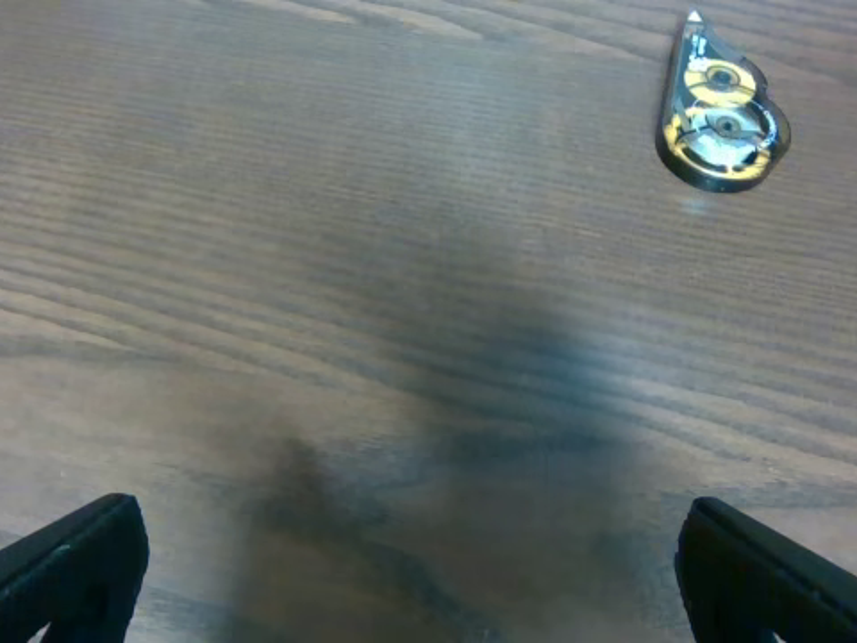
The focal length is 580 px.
**What depth does the camera see the tape roller at?**
Somewhere near 22.5cm.

**Edge to edge, how wide is the tape roller?**
That'd be about 5.7cm.

